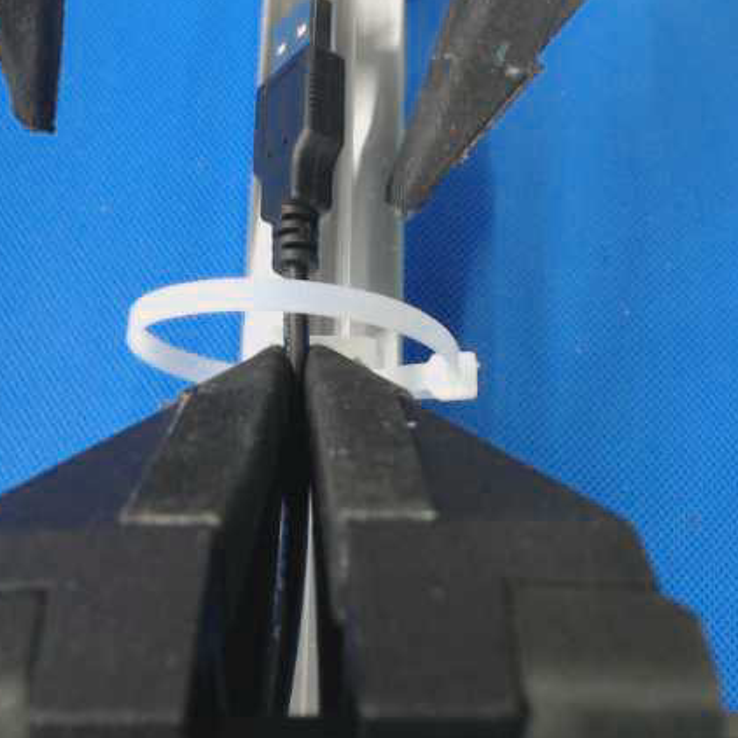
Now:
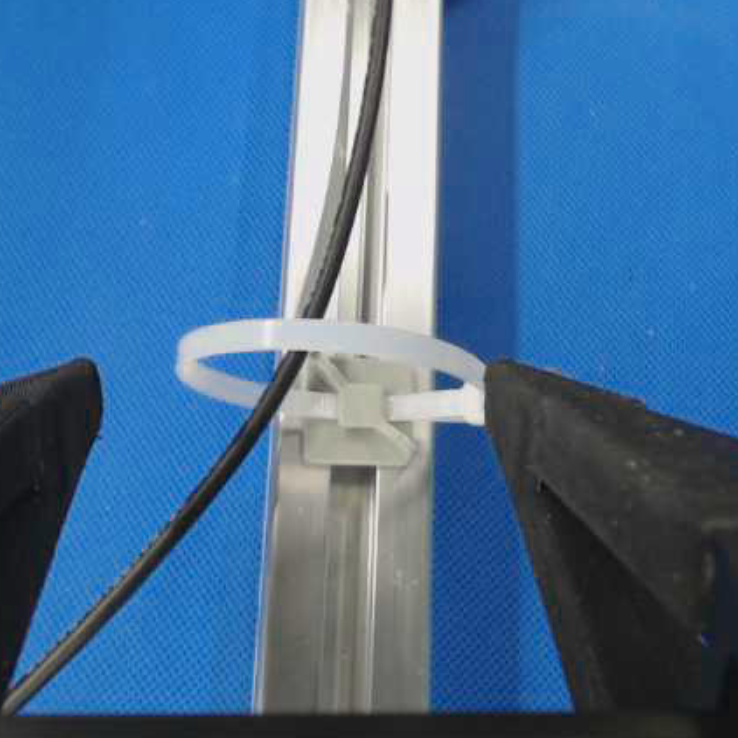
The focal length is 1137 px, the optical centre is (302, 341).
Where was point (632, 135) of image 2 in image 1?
[601, 114]
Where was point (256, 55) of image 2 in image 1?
[218, 39]
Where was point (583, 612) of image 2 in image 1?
on the gripper
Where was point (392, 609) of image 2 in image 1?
hidden
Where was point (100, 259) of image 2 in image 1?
[60, 246]
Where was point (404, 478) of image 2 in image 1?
hidden
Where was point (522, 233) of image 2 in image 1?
[491, 214]
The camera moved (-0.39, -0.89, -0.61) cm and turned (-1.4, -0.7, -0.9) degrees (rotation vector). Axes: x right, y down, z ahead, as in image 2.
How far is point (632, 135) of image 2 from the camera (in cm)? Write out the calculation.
Match in image 1: (601, 114)
Lens distortion: small
Corrected for the turn = (601, 114) rotated by (1.4, 0.7, 0.9) degrees = (621, 89)
Parallax in y = 89 - 135 = -46 px
Pixels from centre = 89 - 341 = -252 px
Depth = (focal length × move down - pixels from centre × move ahead) / parallax = (1137 × (-0.89) - (-252) × (-0.61)) / (-46) = (-1011.93 - 153.72) / (-46) = -1165.65 / (-46) = 25.3 cm
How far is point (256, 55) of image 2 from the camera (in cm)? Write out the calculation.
Match in image 1: (218, 39)
Lens distortion: small
Corrected for the turn = (218, 39) rotated by (1.4, 0.7, 0.9) degrees = (236, 8)
Parallax in y = 8 - 55 = -47 px
Pixels from centre = 8 - 341 = -333 px
Depth = (focal length × move down - pixels from centre × move ahead) / parallax = (1137 × (-0.89) - (-333) × (-0.61)) / (-47) = (-1011.93 - 203.13) / (-47) = -1215.06 / (-47) = 25.9 cm
